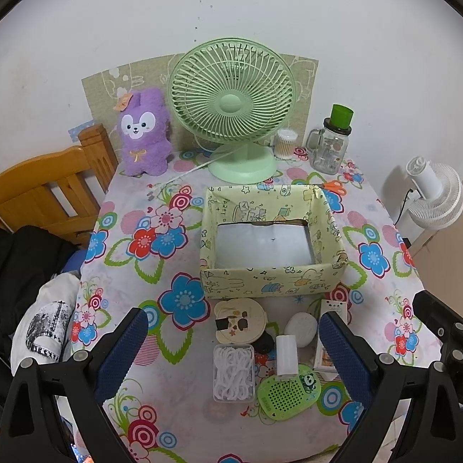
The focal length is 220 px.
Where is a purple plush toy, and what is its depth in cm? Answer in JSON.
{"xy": [142, 124], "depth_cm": 42.1}
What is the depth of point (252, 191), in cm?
35.2
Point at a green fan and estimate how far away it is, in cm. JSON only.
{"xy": [231, 89], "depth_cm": 27.3}
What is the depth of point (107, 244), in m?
0.403
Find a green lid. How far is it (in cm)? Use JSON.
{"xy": [342, 114], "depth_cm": 38.8}
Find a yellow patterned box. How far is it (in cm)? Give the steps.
Position in the image: (302, 204)
Endpoints: (271, 188), (274, 296)
Span in pixels = √((274 - 271)² + (296 - 188)²) = 108 px
Physical span ≈ 17.5 cm
Depth = focal length · physical span / span in pixels = 220 · 17.5 / 108 = 35.6 cm
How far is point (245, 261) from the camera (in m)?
0.377
